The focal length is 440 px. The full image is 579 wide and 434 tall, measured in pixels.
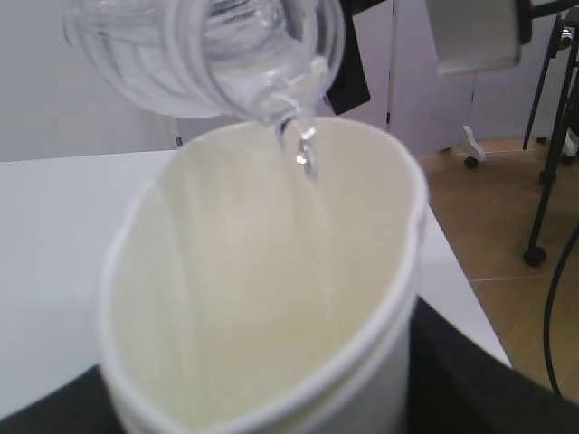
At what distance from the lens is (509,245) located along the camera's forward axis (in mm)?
1402

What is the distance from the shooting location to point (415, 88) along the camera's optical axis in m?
1.663

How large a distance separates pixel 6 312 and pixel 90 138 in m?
0.745

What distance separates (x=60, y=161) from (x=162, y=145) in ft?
3.039

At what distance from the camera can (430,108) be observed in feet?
5.670

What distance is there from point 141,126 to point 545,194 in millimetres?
1209

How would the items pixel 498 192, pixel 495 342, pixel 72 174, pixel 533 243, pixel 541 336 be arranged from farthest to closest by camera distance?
pixel 498 192, pixel 533 243, pixel 541 336, pixel 72 174, pixel 495 342

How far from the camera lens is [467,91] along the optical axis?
1728 mm

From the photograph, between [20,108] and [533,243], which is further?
[533,243]

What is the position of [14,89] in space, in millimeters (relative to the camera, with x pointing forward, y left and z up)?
(731, 448, 184)

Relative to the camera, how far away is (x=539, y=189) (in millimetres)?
1654

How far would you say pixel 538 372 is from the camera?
1.024m

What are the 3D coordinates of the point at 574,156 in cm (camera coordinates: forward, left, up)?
(183.8, -116.4, 18.6)

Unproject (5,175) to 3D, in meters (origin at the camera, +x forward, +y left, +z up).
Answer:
(0.501, 0.316, 0.030)

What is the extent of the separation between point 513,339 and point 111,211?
3.418ft

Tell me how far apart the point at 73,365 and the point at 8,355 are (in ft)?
0.156

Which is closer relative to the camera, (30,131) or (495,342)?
(495,342)

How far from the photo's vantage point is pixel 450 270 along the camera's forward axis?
32.8 cm

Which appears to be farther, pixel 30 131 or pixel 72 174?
pixel 30 131

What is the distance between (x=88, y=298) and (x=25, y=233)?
4.92 inches

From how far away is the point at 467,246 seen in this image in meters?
1.409

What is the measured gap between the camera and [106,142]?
3.506 feet

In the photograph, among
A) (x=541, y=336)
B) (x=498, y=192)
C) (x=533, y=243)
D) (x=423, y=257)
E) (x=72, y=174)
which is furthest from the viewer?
(x=498, y=192)
